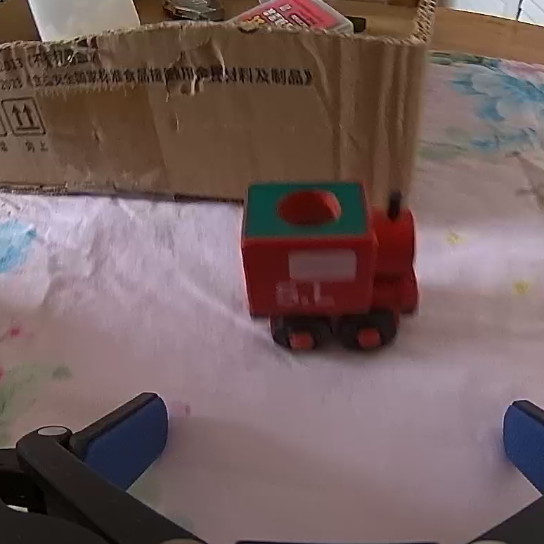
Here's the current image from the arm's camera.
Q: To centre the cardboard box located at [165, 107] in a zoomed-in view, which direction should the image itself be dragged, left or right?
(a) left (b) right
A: b
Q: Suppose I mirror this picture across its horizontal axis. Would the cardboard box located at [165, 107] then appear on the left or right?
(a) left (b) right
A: a
